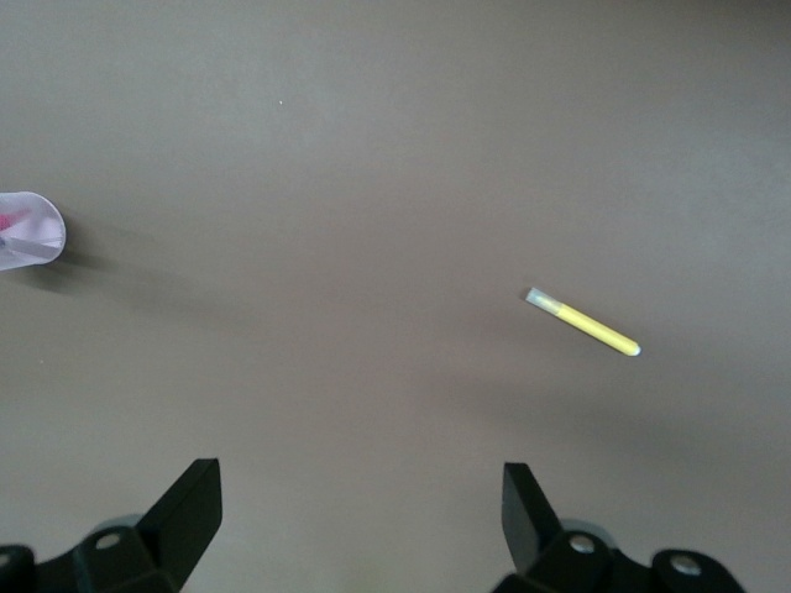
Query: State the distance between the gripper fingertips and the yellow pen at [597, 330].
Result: Roughly 410 mm.
